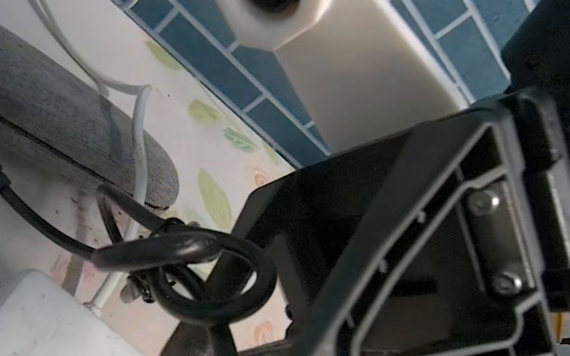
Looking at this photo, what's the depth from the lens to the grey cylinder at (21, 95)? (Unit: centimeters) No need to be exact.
~23 centimeters.

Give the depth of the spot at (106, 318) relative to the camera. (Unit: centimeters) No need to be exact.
~25 centimeters.

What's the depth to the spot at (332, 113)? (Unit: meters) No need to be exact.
~0.15 meters.

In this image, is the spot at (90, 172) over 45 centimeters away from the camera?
No.

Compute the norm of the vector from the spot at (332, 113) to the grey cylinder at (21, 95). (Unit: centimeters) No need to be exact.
~16 centimeters.

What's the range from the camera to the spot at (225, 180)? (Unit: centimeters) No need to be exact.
~39 centimeters.

